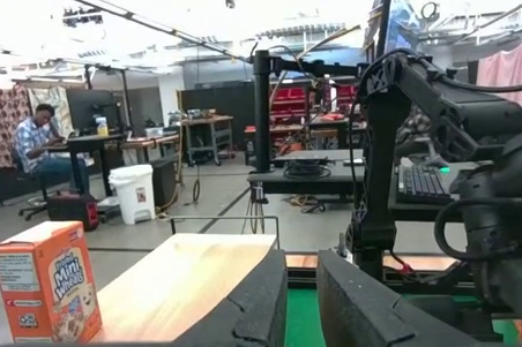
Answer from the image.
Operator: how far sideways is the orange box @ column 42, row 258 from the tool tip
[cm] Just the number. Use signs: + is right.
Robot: -20.6
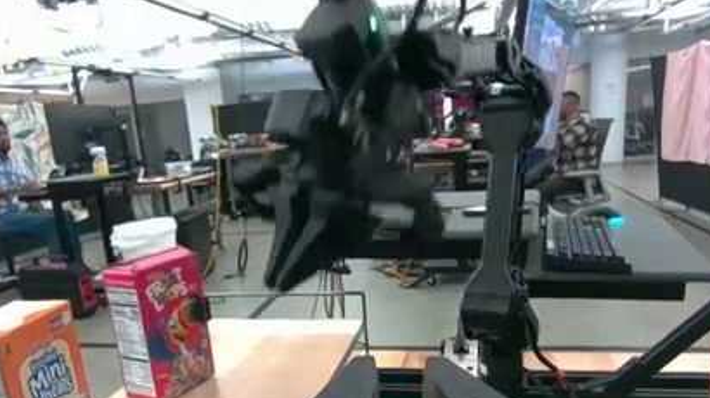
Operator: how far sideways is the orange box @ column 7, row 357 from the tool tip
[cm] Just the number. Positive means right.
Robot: -20.8
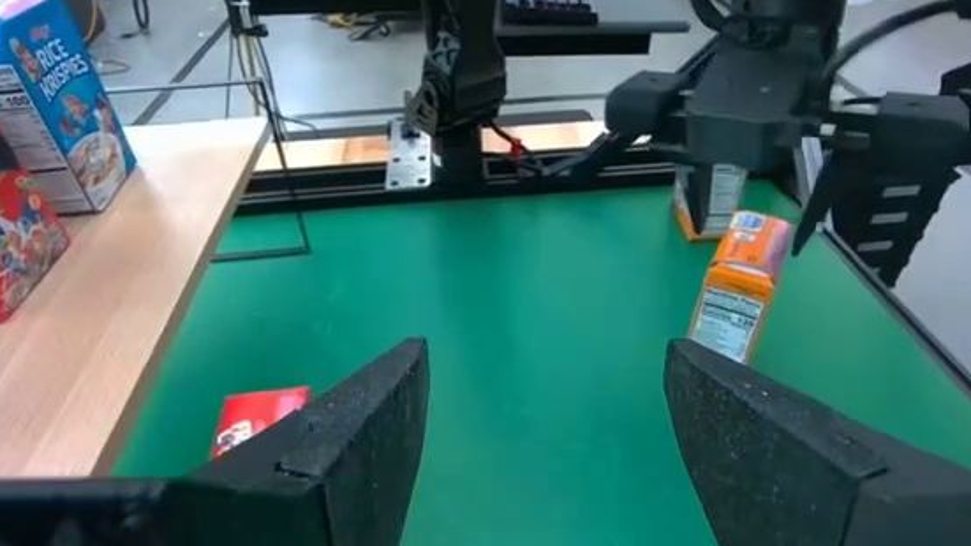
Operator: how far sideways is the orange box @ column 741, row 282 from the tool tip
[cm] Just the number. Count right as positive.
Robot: +14.1
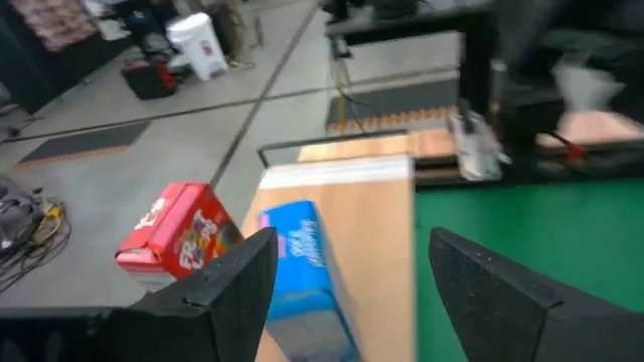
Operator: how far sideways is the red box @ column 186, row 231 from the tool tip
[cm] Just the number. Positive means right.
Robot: -10.7
